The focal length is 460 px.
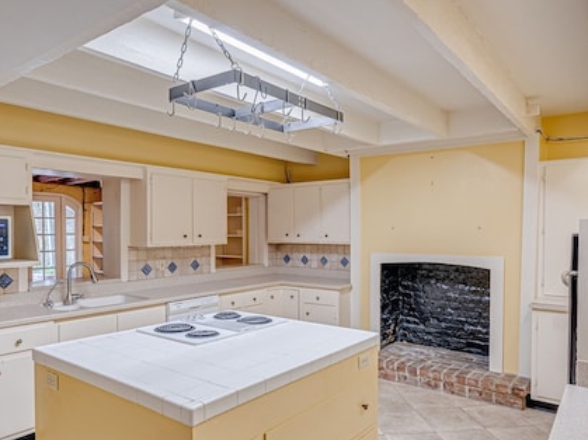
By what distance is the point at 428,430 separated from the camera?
10.6ft

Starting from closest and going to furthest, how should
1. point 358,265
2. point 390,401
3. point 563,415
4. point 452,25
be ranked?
1. point 563,415
2. point 452,25
3. point 390,401
4. point 358,265

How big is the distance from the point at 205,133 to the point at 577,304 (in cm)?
341

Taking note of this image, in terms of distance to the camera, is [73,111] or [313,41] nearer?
[313,41]

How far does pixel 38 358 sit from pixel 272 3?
6.27ft

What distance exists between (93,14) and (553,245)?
3.75 metres

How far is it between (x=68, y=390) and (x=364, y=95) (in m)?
2.18

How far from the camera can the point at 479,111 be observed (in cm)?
385

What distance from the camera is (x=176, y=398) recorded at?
155cm

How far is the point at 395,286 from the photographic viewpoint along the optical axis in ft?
16.4

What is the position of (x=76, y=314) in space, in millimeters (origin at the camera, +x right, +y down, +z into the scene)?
(-1546, 680, 3256)

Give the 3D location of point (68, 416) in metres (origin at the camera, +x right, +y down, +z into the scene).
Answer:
(-0.97, 0.85, 1.95)

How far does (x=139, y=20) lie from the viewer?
2360mm

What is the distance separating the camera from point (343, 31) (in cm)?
234

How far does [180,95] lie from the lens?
2172 mm

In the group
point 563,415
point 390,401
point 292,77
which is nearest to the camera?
point 563,415

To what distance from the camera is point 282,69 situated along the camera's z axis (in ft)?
9.18

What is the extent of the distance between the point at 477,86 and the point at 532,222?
6.06ft

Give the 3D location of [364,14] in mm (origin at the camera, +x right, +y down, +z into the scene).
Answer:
(330, -954, 2167)

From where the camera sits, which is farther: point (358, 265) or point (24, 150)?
point (358, 265)

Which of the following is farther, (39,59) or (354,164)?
(354,164)

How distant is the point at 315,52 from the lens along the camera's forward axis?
232 cm

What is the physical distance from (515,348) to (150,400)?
11.2 ft
